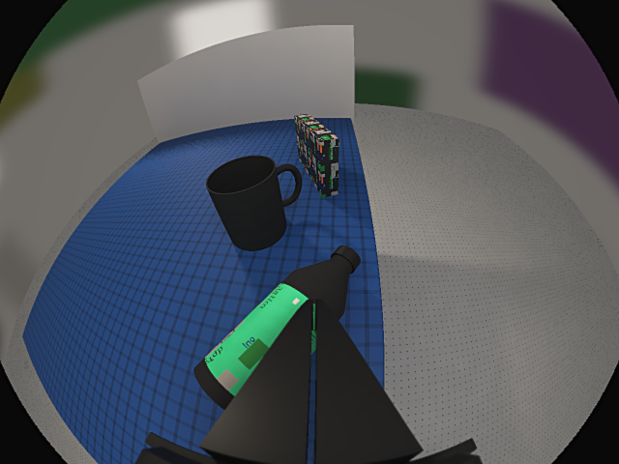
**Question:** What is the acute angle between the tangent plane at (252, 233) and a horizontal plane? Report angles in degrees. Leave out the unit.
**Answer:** 90

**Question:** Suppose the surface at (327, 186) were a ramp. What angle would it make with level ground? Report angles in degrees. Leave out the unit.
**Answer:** 90

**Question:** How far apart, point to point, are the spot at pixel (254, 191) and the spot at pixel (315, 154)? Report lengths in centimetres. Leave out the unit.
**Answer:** 13.9

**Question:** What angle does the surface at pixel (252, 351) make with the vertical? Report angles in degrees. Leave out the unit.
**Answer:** 83

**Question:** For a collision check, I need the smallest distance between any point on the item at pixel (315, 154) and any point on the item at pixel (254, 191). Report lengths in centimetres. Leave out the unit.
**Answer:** 3.5

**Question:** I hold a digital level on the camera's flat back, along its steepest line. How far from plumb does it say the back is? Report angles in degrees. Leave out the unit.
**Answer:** 47

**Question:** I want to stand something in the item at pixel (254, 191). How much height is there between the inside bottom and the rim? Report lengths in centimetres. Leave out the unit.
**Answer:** 9.5

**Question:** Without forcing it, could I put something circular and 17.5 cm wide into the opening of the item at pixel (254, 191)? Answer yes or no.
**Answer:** no

